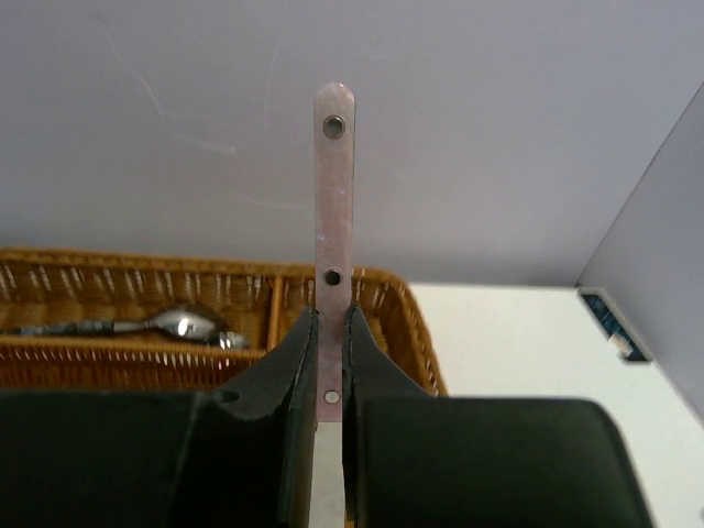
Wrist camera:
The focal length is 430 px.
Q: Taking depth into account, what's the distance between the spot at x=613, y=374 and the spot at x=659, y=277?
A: They're about 12.0 cm apart.
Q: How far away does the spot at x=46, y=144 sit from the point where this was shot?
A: Close to 39.6 cm.
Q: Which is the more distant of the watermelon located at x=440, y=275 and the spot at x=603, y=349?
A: I don't see a watermelon.
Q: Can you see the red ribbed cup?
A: Nope
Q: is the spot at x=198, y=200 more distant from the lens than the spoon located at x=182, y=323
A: Yep
